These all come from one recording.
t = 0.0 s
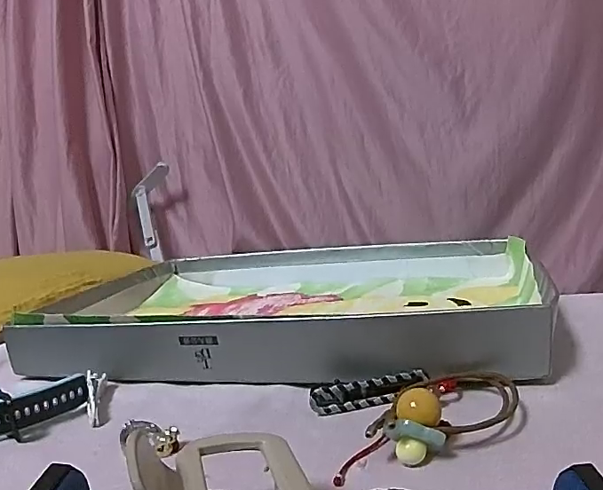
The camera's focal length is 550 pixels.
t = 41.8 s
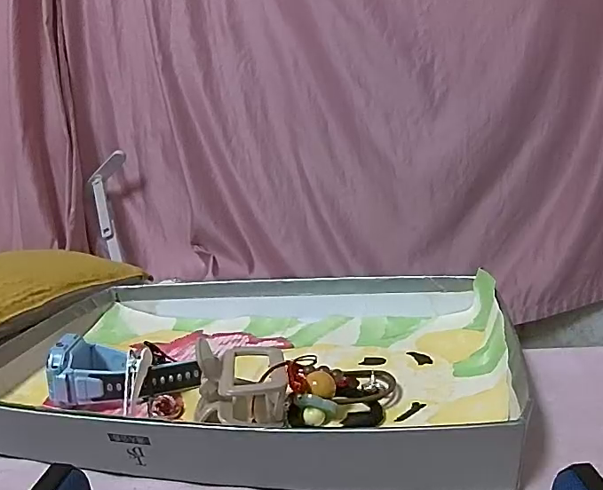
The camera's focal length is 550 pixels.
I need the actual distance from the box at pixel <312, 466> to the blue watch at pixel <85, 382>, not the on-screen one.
Close to 16.7 cm.
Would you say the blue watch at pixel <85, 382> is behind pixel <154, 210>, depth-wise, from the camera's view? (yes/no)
no
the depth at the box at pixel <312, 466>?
Depth: 21.9 cm.
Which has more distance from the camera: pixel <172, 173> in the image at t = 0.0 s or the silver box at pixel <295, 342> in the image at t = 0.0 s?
Pixel <172, 173> in the image at t = 0.0 s is the more distant one.
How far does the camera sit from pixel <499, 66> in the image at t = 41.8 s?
123.8 cm, roughly.
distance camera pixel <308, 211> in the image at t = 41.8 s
About 146.1 cm.
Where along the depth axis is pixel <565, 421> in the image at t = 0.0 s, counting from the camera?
Pixel <565, 421> in the image at t = 0.0 s sits about 20.3 cm away.
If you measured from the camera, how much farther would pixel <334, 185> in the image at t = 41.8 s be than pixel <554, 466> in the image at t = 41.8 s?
120.5 cm farther.
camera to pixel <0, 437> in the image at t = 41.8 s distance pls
It's roughly 26.6 cm from the lens.
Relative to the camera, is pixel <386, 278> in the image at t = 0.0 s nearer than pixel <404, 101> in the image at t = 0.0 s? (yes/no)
yes
